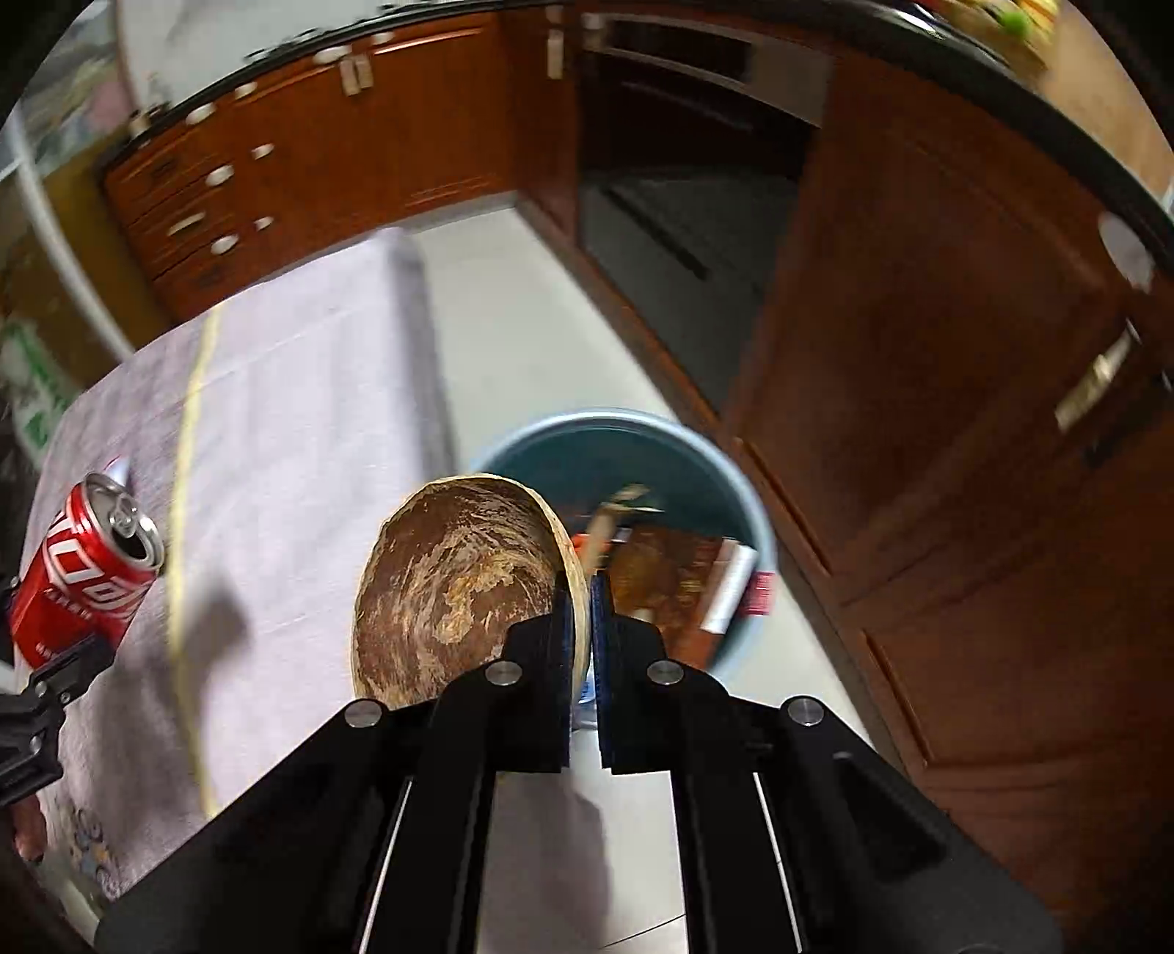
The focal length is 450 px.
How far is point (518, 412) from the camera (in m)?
0.894
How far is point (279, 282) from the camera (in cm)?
38.0
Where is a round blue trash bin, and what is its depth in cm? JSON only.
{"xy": [577, 459], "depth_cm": 38.4}
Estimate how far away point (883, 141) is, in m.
0.247
